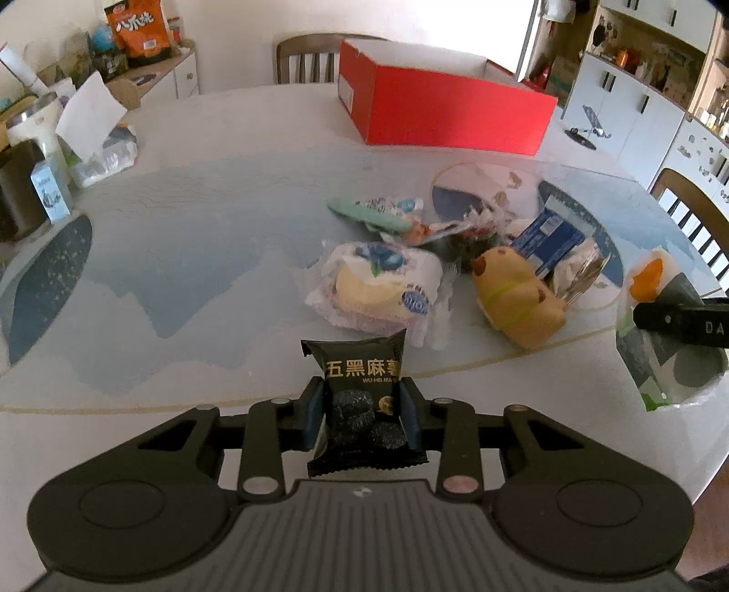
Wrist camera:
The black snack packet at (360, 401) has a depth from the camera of 13.7cm.
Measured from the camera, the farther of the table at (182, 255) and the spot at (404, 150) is the spot at (404, 150).
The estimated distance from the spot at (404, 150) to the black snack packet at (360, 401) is 35.6cm.
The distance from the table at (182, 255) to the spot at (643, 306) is 35.3cm.
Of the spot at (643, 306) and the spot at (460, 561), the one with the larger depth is the spot at (643, 306).
